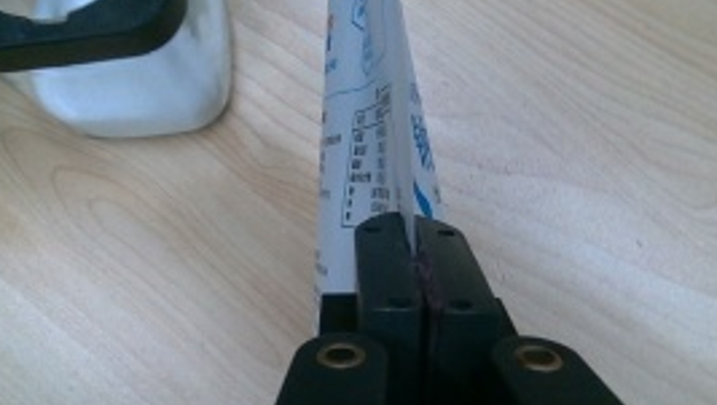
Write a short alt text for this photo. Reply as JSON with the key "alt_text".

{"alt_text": "A black gripper holds a white package with blue and dark printing above a light wood-grain surface, with a white and black object at the upper left."}

Could you tell me how far apart the point located at (122,54) and the point at (699,162) really are, in centimeters? A rough figure will do.

about 22 centimetres

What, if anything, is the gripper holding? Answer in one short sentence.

The gripper is holding a white package with blue and dark printing on it.

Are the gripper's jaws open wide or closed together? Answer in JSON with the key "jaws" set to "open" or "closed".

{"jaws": "closed"}

Is the point at (183,264) less than 17 centimetres away from where the picture was taken?

no

